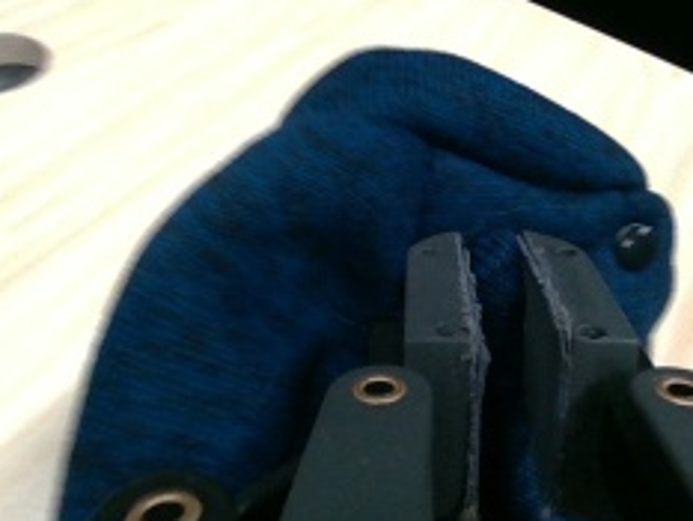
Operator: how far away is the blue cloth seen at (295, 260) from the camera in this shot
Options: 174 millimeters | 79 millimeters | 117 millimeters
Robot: 117 millimeters
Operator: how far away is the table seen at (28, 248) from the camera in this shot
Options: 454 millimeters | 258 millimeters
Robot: 258 millimeters
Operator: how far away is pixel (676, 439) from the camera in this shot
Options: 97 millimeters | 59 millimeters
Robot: 59 millimeters
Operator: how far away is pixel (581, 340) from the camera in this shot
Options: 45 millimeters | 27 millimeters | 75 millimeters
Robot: 75 millimeters
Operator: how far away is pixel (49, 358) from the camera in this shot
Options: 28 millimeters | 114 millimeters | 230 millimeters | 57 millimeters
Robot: 230 millimeters
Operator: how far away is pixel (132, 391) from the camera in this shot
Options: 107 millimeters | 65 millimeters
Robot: 107 millimeters
